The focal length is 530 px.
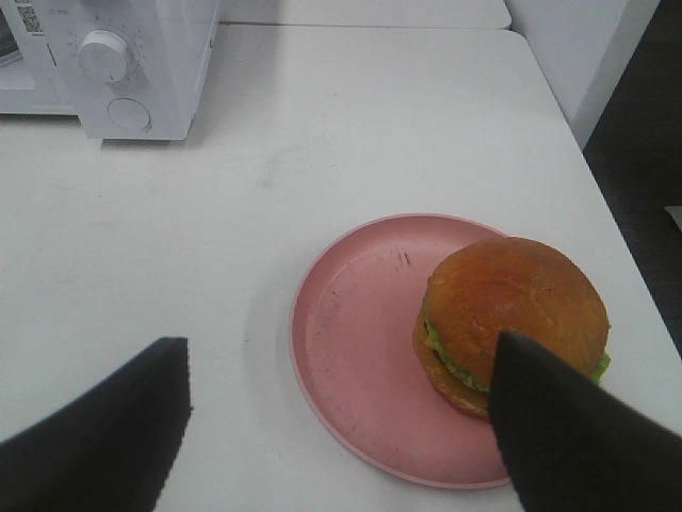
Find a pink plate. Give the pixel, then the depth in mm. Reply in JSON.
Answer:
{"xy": [357, 364], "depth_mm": 380}

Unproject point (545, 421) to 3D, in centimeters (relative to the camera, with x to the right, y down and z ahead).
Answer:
(3.6, 3.3, 9.6)

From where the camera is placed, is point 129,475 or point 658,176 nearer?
point 129,475

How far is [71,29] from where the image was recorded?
0.421 m

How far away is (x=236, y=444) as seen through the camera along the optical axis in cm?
34.7

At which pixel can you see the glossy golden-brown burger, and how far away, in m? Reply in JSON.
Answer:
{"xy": [512, 321], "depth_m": 0.301}

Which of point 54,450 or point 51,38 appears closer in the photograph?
point 54,450

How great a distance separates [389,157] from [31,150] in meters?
0.346

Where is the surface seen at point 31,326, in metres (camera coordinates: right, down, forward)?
(-0.228, 0.068, 0.396)

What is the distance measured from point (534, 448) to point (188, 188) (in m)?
0.437

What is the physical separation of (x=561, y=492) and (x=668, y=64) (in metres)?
2.477

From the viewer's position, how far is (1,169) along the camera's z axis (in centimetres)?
49.9

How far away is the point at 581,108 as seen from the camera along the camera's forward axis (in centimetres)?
56.8

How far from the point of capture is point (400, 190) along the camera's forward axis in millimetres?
502

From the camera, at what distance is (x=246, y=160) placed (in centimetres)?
52.0

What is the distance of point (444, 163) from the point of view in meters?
0.528

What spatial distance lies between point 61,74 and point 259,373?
0.302 m

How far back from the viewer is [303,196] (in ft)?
1.609
